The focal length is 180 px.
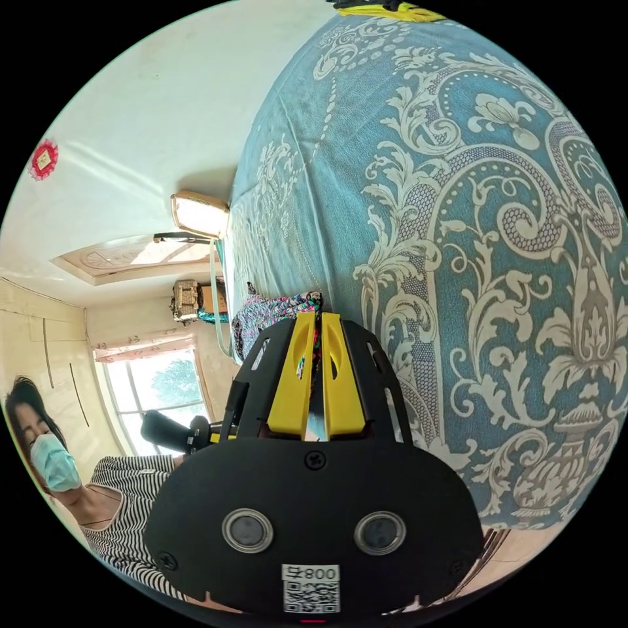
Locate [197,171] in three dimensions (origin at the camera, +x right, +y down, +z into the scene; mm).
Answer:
(-571, -704, 591)

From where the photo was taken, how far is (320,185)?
0.661ft

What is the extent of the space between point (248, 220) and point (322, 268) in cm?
45.1

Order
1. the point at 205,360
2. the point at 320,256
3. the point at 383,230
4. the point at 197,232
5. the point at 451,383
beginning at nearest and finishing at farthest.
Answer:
1. the point at 451,383
2. the point at 383,230
3. the point at 320,256
4. the point at 197,232
5. the point at 205,360

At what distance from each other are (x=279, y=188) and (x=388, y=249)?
0.305m

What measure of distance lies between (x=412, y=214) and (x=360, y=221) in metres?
0.056

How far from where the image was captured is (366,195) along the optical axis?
147mm

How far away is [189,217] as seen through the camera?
843 millimetres

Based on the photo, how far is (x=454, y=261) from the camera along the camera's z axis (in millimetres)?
96

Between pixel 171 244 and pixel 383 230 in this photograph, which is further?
pixel 171 244

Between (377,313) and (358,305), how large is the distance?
2.4 centimetres

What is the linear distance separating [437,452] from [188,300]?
8.583 ft

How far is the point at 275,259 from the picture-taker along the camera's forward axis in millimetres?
355

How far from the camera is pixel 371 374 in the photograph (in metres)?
0.077

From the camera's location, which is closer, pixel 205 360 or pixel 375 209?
pixel 375 209

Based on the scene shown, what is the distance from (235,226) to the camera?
0.721 m

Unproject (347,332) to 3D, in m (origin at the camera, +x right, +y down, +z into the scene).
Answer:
(0.017, 0.007, 0.100)

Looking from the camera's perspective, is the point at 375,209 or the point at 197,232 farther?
the point at 197,232

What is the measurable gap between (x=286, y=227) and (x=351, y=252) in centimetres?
17.6

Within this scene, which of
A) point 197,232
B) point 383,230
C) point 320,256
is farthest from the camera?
point 197,232

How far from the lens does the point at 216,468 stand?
3.9 cm

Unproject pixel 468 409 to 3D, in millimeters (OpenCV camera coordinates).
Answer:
(103, 61, 89)

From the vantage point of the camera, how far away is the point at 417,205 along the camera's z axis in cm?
10.9
